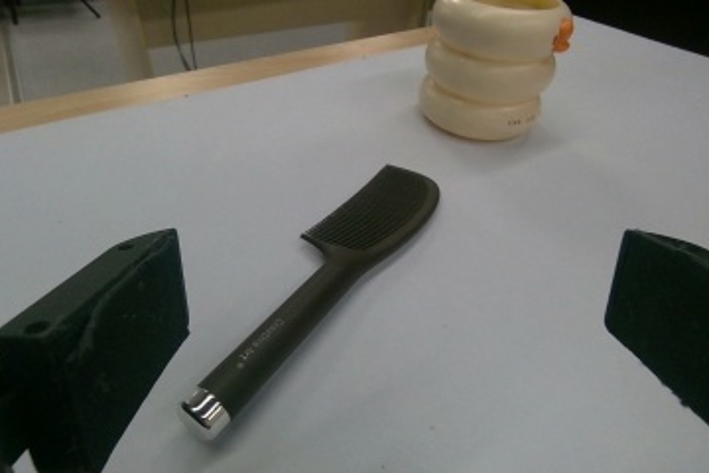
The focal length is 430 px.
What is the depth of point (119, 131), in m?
0.34
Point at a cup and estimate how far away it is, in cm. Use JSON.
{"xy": [495, 67], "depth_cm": 30.9}
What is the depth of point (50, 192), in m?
0.28
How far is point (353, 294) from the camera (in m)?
0.23
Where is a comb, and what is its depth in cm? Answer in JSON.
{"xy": [327, 286], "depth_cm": 21.3}
